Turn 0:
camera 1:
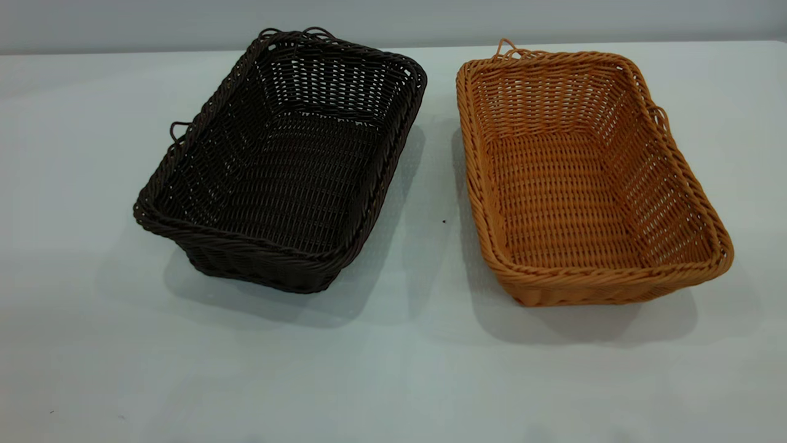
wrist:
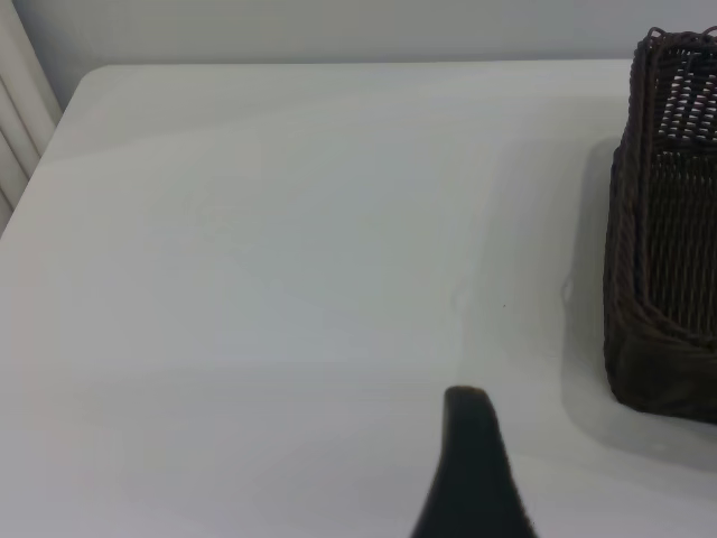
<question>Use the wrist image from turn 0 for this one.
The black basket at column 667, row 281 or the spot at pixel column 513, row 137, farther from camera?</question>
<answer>The spot at pixel column 513, row 137, I'd say.</answer>
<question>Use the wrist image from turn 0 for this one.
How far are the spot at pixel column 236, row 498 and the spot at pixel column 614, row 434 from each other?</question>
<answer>roughly 23.4 cm</answer>
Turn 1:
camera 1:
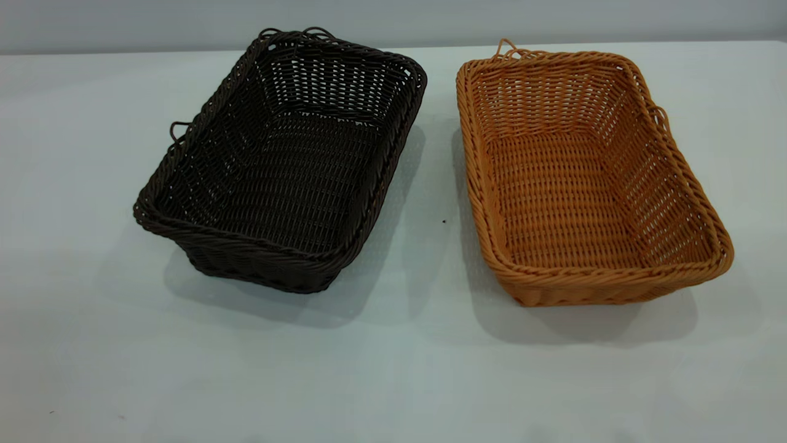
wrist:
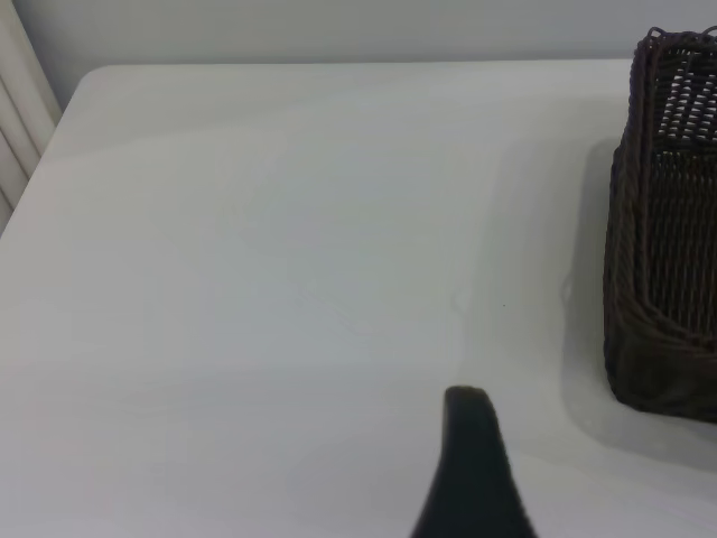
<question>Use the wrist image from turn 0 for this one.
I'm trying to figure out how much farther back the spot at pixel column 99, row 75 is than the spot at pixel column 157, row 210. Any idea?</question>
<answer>12.7 cm farther.</answer>
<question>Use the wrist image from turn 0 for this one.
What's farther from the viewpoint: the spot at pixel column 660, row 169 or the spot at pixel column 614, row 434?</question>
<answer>The spot at pixel column 660, row 169 is farther.</answer>
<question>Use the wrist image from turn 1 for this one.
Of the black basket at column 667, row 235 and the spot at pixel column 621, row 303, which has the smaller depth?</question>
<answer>The nearer one is the spot at pixel column 621, row 303.</answer>
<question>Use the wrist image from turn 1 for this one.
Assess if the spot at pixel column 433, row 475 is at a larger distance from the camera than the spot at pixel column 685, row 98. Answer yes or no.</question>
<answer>No</answer>
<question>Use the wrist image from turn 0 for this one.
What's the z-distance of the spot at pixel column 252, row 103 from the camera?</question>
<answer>Its depth is about 66.0 cm.</answer>
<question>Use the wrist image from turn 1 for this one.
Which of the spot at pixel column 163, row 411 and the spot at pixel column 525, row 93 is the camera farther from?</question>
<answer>Looks like the spot at pixel column 525, row 93.</answer>
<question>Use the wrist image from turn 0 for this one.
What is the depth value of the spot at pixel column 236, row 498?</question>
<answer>Close to 40.7 cm.</answer>
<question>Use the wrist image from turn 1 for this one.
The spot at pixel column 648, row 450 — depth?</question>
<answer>Approximately 42.3 cm.</answer>
